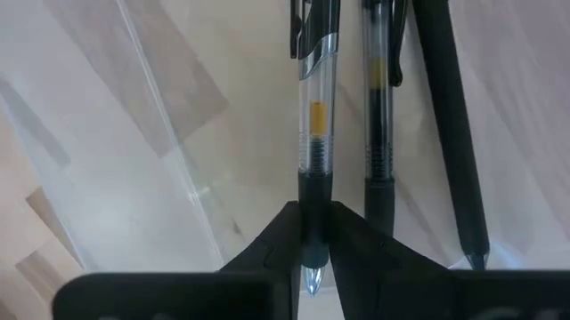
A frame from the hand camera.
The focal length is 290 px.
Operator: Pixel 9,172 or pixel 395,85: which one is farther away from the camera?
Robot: pixel 9,172
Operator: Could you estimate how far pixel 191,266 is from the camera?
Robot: 14.9 cm
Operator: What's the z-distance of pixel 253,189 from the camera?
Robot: 13.1 cm
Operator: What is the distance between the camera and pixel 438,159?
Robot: 11.2 cm
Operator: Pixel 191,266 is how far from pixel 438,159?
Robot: 12.7 cm
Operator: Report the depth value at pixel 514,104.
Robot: 10.3 cm
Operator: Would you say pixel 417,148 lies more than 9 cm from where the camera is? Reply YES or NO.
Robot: YES
